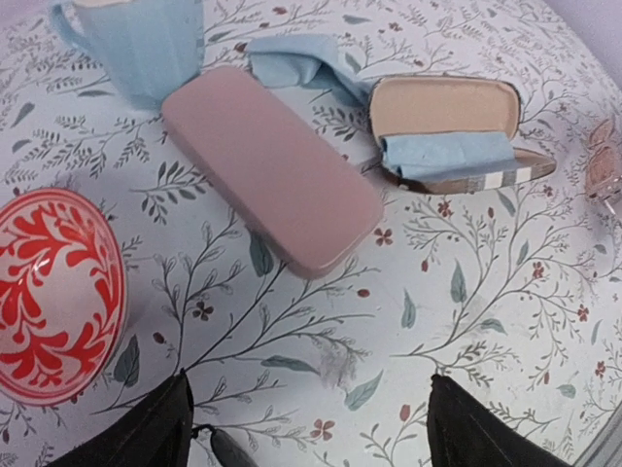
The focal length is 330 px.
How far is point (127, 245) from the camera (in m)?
0.20
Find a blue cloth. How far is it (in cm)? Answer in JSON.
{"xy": [303, 60], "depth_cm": 24.4}
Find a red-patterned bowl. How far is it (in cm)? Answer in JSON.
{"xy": [63, 294], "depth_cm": 16.6}
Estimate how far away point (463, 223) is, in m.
0.24
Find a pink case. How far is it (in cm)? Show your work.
Position in the image: (294, 190)
Edge pixels: (230, 204), (307, 127)
Apparent span = sqrt((307 - 230)**2 + (204 - 127)**2) = 109 px
Real span ~ 7.0 cm
Depth = focal length * real span / apparent span = 330 * 7.0 / 109 = 21.2 cm
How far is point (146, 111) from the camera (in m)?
0.23
